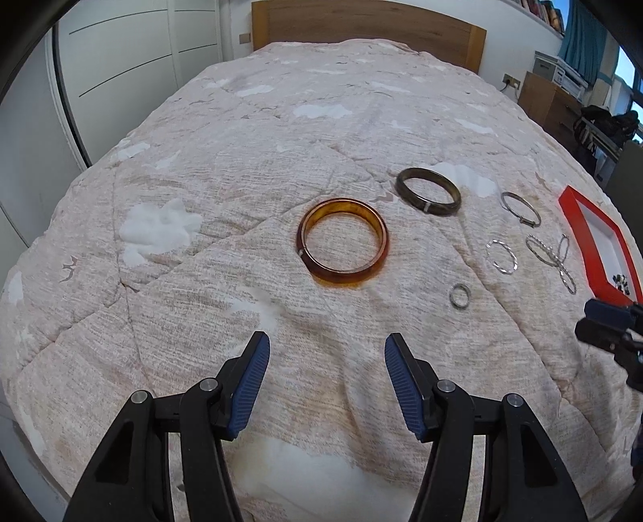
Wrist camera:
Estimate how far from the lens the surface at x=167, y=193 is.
Roughly 8.6in
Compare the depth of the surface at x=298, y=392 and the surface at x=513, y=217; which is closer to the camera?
The surface at x=298, y=392
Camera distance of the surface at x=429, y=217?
Roughly 8.5in
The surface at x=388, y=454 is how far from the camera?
Roughly 4.6in
